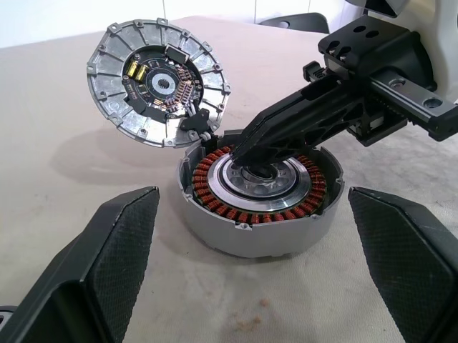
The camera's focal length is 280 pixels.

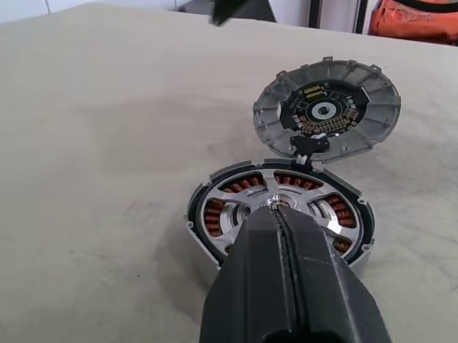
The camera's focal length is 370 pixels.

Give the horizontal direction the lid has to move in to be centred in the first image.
right

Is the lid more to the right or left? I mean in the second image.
right

